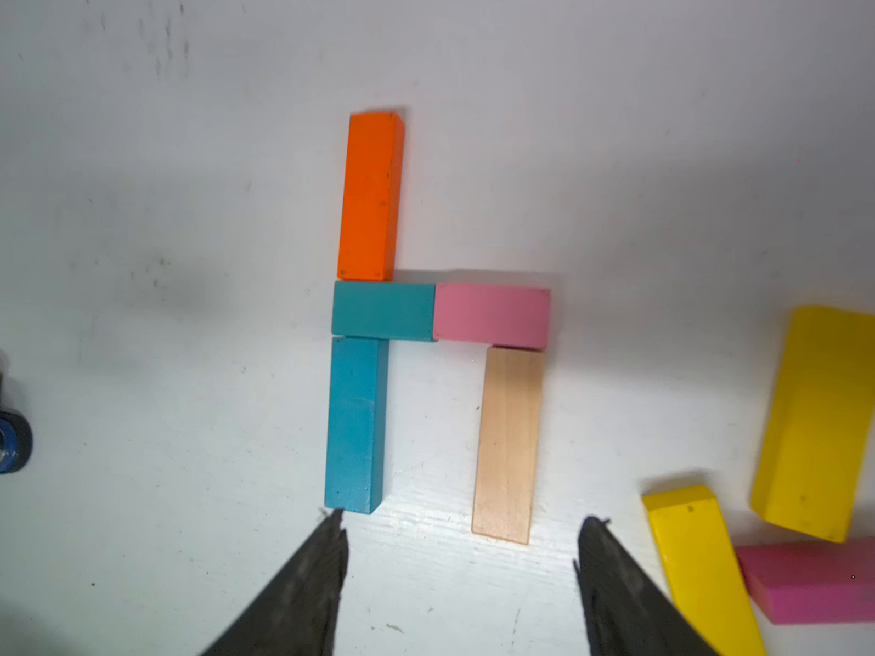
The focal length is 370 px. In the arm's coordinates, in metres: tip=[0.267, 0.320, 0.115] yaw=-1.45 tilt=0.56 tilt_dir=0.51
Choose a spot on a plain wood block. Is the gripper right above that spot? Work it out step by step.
Plain wood block: pixel (508, 448)
Going straight down, the gripper lands at: (505, 446)
Error right in the image ≈ 0.001 m
Error up in the image ≈ -0.001 m
Image right, in the arm's axes = (cos(yaw), sin(yaw)) = (cos(-1.45), sin(-1.45)) = (0.121, -0.993)
Image up, in the arm's axes = (-sin(yaw), cos(yaw)) = (0.993, 0.121)
Move = error right · image right + error up · image up = 0.001 · (0.121, -0.993) + (-0.001) · (0.993, 0.121) = (-0.001, -0.001) m
New position = tip + move = (0.267, 0.320) + (-0.001, -0.001) = (0.266, 0.319) m
Length of the move = √((-0.001)² + (-0.001)²) = 0.001 m
Lined up (within 0.02 m)? 0.001 < 0.02, so yes
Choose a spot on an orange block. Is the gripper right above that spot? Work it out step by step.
Orange block: pixel (369, 204)
Going straight down, the gripper lands at: (505, 446)
Error right in the image ≈ -0.075 m
Error up in the image ≈ 0.120 m
Image right, in the arm's axes = (cos(yaw), sin(yaw)) = (cos(-1.45), sin(-1.45)) = (0.121, -0.993)
Image up, in the arm's axes = (-sin(yaw), cos(yaw)) = (0.993, 0.121)
Move = error right · image right + error up · image up = -0.075 · (0.121, -0.993) + 0.120 · (0.993, 0.121) = (0.110, 0.089) m
New position = tip + move = (0.267, 0.320) + (0.110, 0.089) = (0.377, 0.409) m
Length of the move = √(0.110² + 0.089²) = 0.141 m
Lined up (within 0.02 m)? 0.141 ≥ 0.02, so no
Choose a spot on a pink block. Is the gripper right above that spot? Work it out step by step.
Pink block: pixel (808, 581)
Going straight down, the gripper lands at: (505, 446)
Error right in the image ≈ 0.121 m
Error up in the image ≈ -0.040 m
Image right, in the arm's axes = (cos(yaw), sin(yaw)) = (cos(-1.45), sin(-1.45)) = (0.121, -0.993)
Image up, in the arm's axes = (-sin(yaw), cos(yaw)) = (0.993, 0.121)
Move = error right · image right + error up · image up = 0.121 · (0.121, -0.993) + (-0.040) · (0.993, 0.121) = (-0.025, -0.125) m
New position = tip + move = (0.267, 0.320) + (-0.025, -0.125) = (0.242, 0.195) m
Length of the move = √((-0.025)² + (-0.125)²) = 0.127 m
Lined up (within 0.02 m)? 0.127 ≥ 0.02, so no
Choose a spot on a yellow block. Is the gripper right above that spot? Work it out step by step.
Yellow block: pixel (837, 344)
Going straight down, the gripper lands at: (505, 446)
Error right in the image ≈ 0.141 m
Error up in the image ≈ 0.048 m
Image right, in the arm's axes = (cos(yaw), sin(yaw)) = (cos(-1.45), sin(-1.45)) = (0.121, -0.993)
Image up, in the arm's axes = (-sin(yaw), cos(yaw)) = (0.993, 0.121)
Move = error right · image right + error up · image up = 0.141 · (0.121, -0.993) + 0.048 · (0.993, 0.121) = (0.065, -0.134) m
New position = tip + move = (0.267, 0.320) + (0.065, -0.134) = (0.332, 0.186) m
Length of the move = √(0.065² + (-0.134)²) = 0.149 m
Lined up (within 0.02 m)? 0.149 ≥ 0.02, so no
